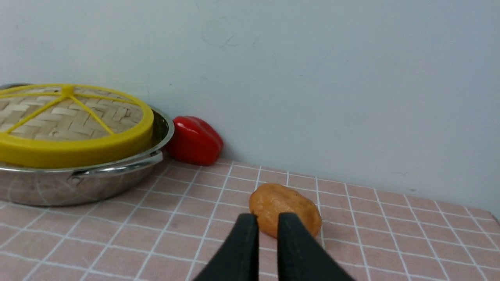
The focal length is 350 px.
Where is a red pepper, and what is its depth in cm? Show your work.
Position in the image: (193, 140)
Endpoints: (189, 163), (202, 120)
Size in pixels = √((202 - 189)² + (163 - 120)²) = 45 px
True size ≈ 7.4 cm
Depth = focal length · true size / size in pixels = 350 · 7.4 / 45 = 57.6 cm
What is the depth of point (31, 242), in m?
0.370
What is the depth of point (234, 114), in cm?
58.5
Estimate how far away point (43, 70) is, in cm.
61.6
